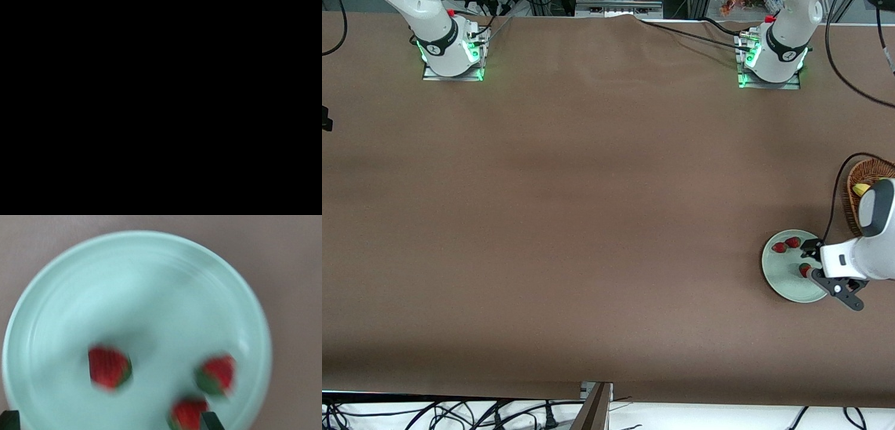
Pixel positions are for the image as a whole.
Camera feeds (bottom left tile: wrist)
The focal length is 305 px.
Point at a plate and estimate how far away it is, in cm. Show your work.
Location: (112, 285)
Endpoints: (1, 362), (271, 354)
Span in the image = sqrt((271 - 1)^2 + (362 - 354)^2) = 270 px
Actual span: about 20.0 cm
Distance = focal length * actual span / span in the image = 305 * 20.0 / 270 = 22.6 cm
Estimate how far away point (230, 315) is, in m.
0.236
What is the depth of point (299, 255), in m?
0.242
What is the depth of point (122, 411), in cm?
25.1
